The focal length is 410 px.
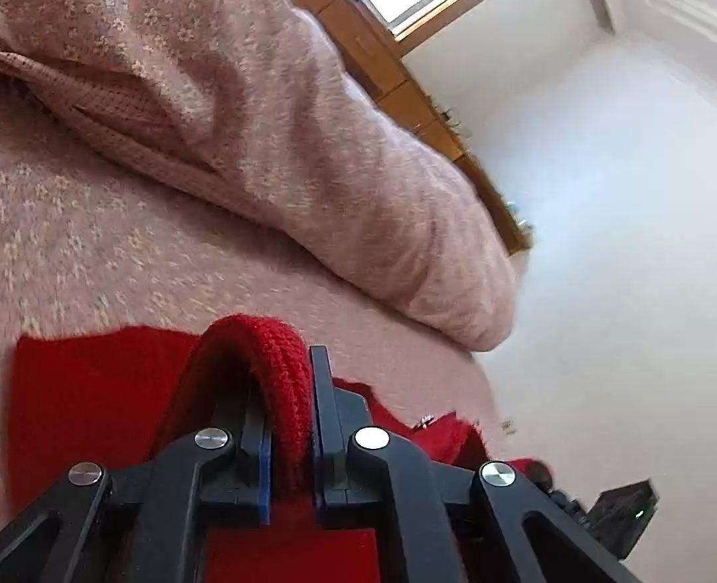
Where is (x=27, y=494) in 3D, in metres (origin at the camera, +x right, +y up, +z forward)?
(-0.134, -0.093, 0.114)

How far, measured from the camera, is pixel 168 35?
0.207 meters

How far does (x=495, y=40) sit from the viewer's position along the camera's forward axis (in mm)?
2321

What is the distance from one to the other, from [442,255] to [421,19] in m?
2.341

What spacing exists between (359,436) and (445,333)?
697 millimetres

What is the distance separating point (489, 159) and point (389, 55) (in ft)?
3.221

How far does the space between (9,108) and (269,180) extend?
0.216 meters

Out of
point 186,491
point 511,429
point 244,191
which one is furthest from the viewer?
point 511,429

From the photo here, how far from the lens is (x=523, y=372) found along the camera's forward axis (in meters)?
1.832

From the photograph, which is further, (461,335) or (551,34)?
(551,34)

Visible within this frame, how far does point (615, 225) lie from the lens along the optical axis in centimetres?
182.9

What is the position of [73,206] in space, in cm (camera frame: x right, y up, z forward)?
(-18.2, 5.2, 21.0)

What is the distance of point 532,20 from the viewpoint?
7.309 feet

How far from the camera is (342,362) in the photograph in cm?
41.6

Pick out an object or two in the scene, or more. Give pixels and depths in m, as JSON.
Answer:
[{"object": "rolled pink quilt", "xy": [173, 61], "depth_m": 0.216}, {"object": "small red knitted cardigan", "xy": [80, 406], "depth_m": 0.158}]

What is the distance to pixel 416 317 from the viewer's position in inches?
25.23

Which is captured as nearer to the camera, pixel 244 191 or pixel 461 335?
pixel 244 191

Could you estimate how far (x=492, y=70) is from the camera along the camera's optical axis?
247.5 cm
